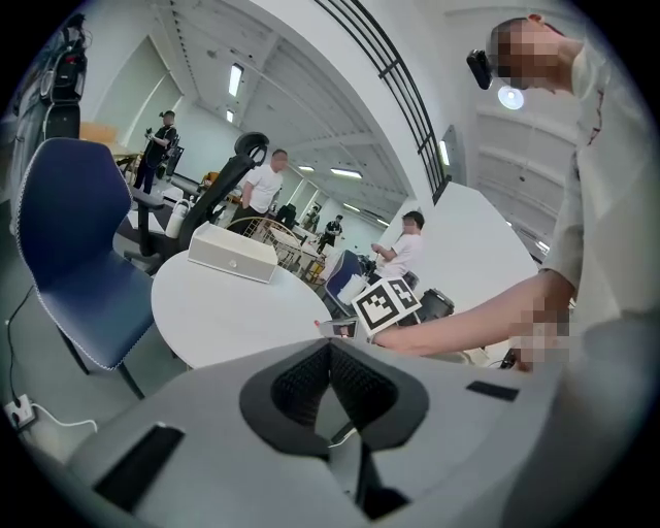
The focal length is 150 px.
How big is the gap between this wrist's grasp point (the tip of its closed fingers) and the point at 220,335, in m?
0.251

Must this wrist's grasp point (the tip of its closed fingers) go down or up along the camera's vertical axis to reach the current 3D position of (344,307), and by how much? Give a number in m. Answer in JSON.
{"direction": "down", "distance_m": 0.321}

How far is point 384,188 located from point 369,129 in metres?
2.014

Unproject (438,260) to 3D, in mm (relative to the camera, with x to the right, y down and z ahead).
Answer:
(2395, -73, 3011)

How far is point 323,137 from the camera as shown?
9.874ft

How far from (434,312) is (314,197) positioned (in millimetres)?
5427

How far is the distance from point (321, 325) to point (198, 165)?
677.8 centimetres

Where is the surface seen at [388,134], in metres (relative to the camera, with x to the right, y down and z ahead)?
(0.784, -1.729, 1.655)

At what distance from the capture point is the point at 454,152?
3.267 meters

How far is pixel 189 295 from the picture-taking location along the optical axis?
25.5cm

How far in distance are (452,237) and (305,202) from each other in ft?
16.141

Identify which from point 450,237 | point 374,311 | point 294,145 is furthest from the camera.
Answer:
point 294,145

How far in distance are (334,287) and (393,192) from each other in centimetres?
348.5

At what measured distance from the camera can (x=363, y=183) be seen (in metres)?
4.312

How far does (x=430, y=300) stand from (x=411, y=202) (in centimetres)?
195.6

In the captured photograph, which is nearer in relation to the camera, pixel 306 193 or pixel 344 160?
pixel 344 160

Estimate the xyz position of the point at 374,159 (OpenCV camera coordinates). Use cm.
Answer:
(94.0, -217.3, 281.5)

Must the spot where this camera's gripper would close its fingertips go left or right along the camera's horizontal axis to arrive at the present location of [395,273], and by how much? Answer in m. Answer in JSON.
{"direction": "right", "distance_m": 0.700}

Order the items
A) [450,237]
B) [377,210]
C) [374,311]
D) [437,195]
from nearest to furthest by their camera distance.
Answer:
[374,311], [450,237], [437,195], [377,210]

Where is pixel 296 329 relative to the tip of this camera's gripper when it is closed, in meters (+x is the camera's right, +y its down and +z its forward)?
(-0.091, 0.112, 0.258)

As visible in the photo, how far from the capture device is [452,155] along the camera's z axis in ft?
11.256

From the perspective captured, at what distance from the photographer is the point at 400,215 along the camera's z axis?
295.8cm

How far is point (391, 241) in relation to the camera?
294.4 centimetres

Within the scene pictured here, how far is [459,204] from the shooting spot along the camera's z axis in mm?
2933

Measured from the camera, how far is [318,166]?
15.411 feet

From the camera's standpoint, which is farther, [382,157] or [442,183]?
[442,183]

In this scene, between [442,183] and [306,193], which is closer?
[442,183]
